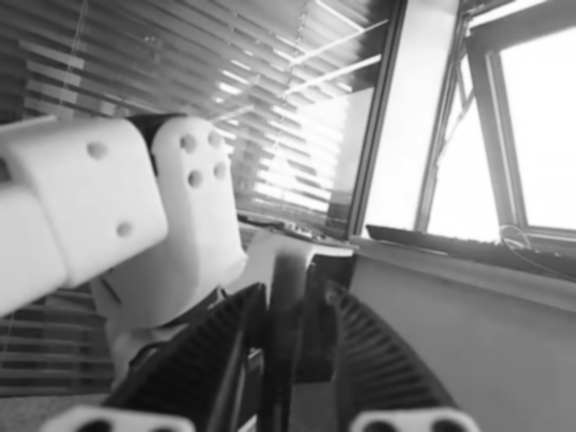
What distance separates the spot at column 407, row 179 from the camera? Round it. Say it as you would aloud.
Seventy-eight centimetres.

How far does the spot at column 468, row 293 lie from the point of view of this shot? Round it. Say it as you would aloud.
Fifty-three centimetres.

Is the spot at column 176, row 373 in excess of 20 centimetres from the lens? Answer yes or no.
No.

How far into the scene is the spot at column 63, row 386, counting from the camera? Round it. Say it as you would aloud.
Fifty-eight centimetres.

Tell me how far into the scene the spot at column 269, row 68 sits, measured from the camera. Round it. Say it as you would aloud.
Sixty-eight centimetres.

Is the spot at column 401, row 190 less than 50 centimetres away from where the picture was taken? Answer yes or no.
No.

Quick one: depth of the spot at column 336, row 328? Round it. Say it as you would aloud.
Ten centimetres.

